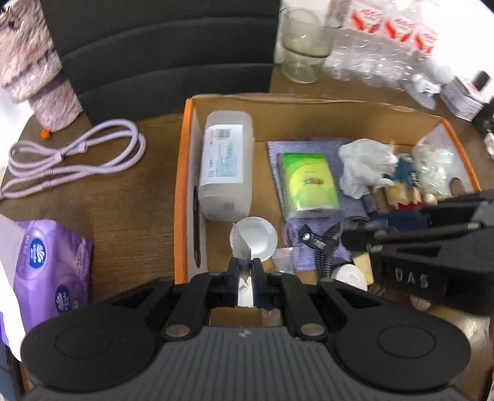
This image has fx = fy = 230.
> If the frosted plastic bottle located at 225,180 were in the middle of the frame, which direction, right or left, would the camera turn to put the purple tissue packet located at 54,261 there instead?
left
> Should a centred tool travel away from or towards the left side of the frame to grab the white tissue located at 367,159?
away from
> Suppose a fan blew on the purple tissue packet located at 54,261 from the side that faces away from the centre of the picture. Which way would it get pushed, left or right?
right
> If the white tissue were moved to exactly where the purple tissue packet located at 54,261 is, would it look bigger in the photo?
yes
